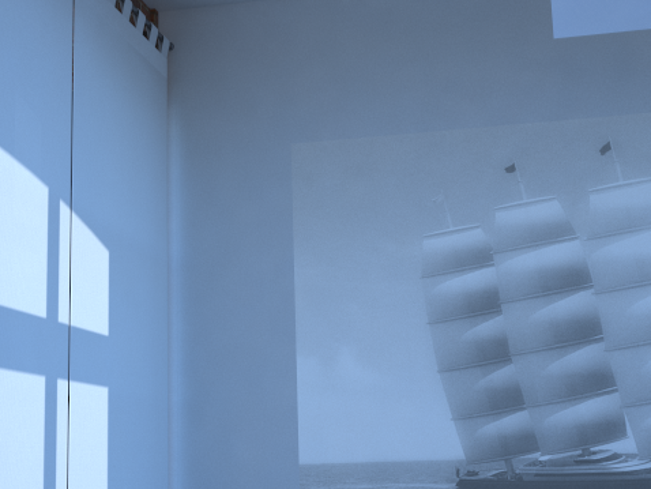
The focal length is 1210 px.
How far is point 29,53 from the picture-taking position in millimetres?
5194

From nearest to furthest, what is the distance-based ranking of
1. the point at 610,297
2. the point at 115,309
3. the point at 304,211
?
the point at 115,309 → the point at 610,297 → the point at 304,211

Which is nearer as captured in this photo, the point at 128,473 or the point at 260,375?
the point at 128,473

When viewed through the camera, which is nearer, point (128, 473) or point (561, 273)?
point (128, 473)

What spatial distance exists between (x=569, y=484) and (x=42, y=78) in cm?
333

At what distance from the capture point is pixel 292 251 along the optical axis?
6.79 metres

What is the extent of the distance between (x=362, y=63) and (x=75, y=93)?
6.19ft

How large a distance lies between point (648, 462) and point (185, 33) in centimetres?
356

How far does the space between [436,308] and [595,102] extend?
1414mm

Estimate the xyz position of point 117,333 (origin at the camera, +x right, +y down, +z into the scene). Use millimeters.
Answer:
(-1039, 442, 6012)

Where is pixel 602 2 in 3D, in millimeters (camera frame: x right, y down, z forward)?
(1226, -1073, 5367)

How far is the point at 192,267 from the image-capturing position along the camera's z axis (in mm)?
6887

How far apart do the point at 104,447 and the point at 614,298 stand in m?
2.74

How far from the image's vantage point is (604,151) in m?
6.54

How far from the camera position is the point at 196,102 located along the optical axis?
707 cm

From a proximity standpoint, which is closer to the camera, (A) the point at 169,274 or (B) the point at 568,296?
(B) the point at 568,296

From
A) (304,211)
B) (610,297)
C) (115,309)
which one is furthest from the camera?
(304,211)

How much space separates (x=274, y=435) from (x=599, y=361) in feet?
5.86

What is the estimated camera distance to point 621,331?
6350 mm

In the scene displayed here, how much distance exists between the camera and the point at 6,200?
16.0 feet

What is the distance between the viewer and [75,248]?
5.56 meters

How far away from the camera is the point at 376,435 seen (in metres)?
6.51

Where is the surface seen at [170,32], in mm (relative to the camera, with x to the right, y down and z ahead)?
(-925, -1271, 7182)
